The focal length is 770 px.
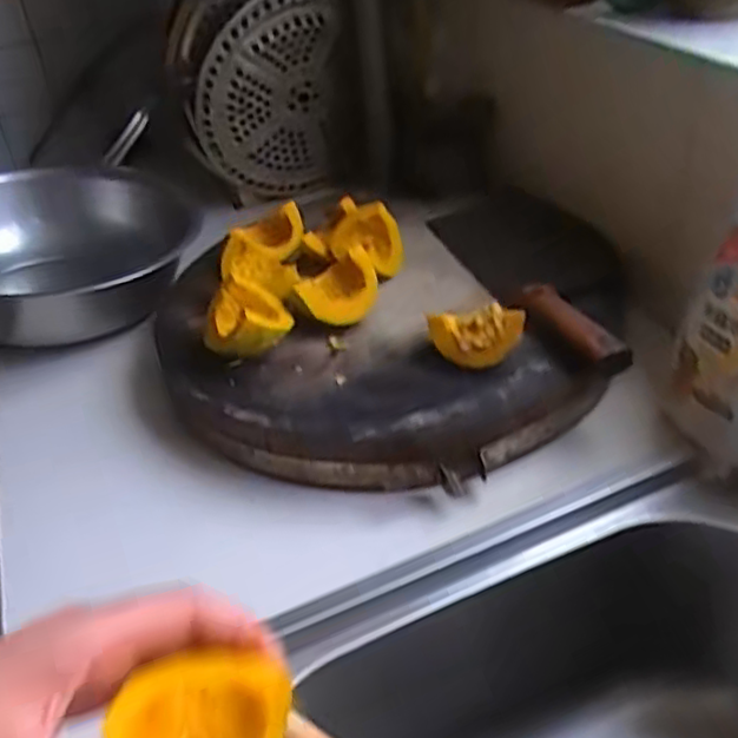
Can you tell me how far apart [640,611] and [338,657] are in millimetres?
214

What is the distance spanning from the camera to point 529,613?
19.87 inches

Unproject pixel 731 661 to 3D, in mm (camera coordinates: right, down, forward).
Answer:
(251, 203, 532)

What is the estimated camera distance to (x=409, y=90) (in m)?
0.864

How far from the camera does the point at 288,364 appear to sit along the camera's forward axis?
587 mm

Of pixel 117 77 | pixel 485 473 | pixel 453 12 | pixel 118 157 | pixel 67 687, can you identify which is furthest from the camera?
pixel 117 77

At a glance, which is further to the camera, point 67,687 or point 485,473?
point 485,473

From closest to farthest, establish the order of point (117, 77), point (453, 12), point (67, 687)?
point (67, 687) < point (453, 12) < point (117, 77)

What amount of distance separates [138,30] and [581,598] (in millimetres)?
1014

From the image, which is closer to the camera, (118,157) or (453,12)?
(453,12)

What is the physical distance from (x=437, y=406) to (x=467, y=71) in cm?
44.6

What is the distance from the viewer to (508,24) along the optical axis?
755 mm

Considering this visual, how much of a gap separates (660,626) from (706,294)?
227 mm

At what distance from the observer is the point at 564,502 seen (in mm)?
506

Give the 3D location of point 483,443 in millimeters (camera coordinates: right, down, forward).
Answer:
(78, 51, 524)

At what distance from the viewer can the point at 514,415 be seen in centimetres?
52.6

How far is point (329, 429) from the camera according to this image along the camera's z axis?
20.67 inches

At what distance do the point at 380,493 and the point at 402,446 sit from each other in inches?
1.56

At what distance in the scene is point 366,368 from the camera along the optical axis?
57.6 cm

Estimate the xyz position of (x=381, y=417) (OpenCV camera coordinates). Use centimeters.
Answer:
(0.8, 3.4, 52.7)

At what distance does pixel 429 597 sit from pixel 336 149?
617mm

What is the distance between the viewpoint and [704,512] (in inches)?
20.51

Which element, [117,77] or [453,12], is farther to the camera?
[117,77]
